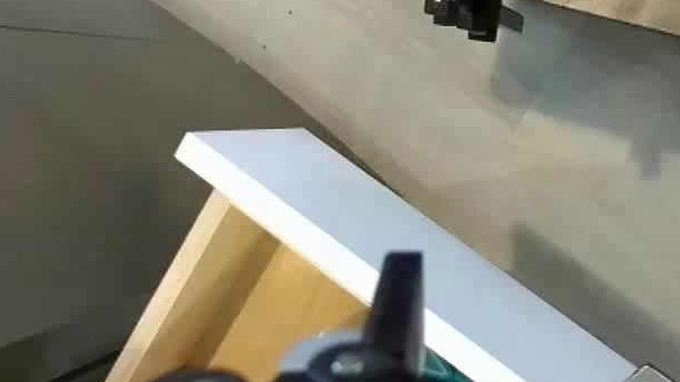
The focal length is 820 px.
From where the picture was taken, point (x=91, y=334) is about 0.70 m away.
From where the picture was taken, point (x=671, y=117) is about 1.20 m away.
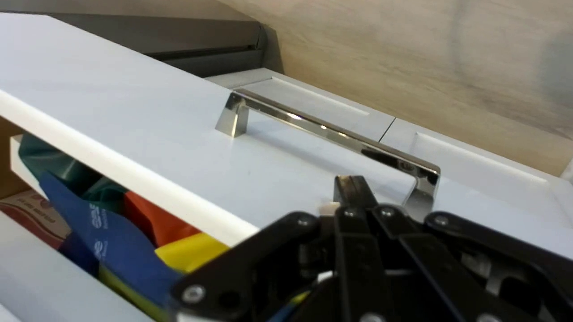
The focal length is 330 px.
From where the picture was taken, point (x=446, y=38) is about 0.82 m away.
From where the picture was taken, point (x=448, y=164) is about 0.68 m away.
